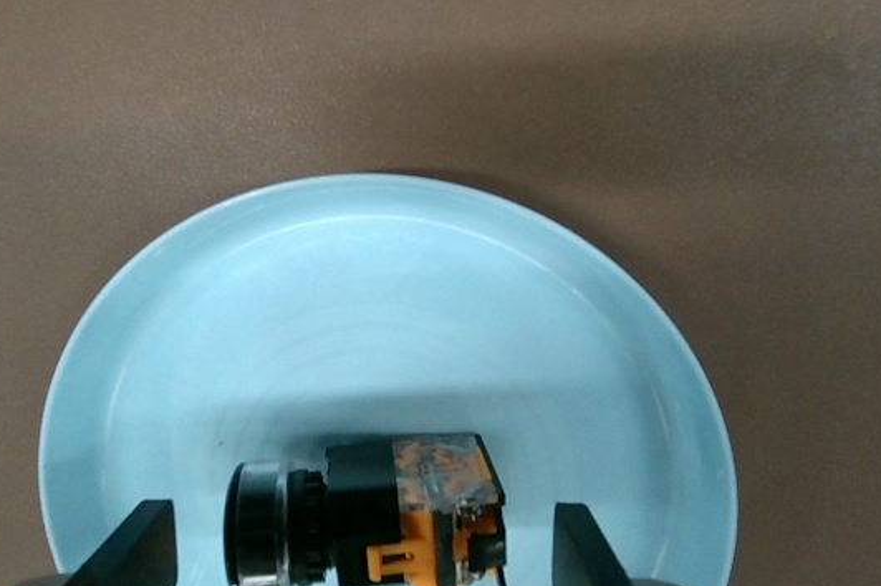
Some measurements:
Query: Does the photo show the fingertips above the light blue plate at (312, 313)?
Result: No.
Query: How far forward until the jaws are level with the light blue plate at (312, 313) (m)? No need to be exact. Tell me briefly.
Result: Around 0.01 m forward.
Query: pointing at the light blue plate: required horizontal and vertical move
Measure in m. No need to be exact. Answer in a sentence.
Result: The offset is 0.01 m left and 0.06 m up.
